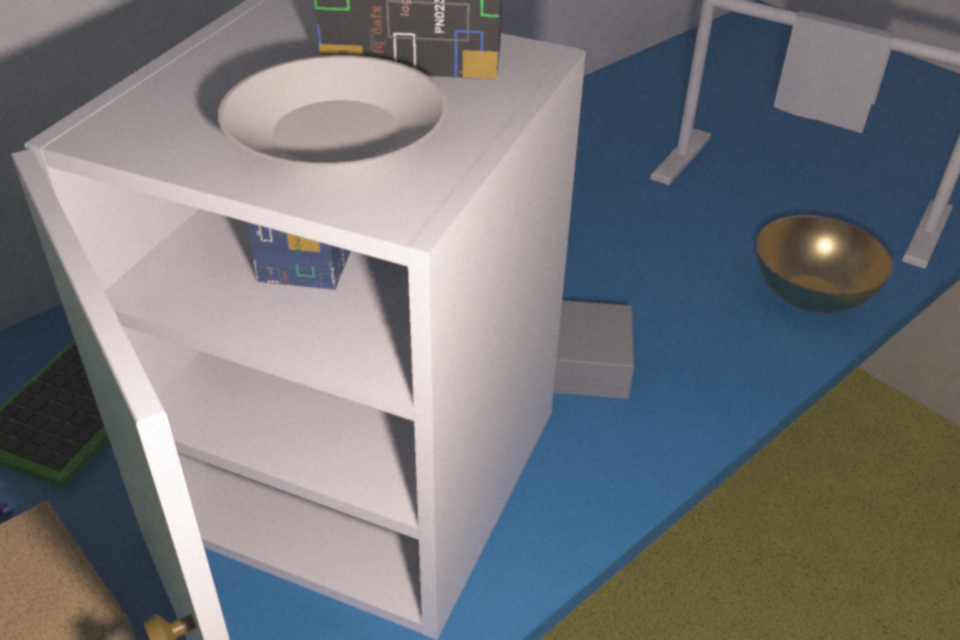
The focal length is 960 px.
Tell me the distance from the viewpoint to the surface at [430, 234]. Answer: 58.0 cm
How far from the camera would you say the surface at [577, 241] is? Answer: 129.4 cm
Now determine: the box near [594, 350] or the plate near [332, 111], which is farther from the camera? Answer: the box
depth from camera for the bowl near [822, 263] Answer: 124.4 cm
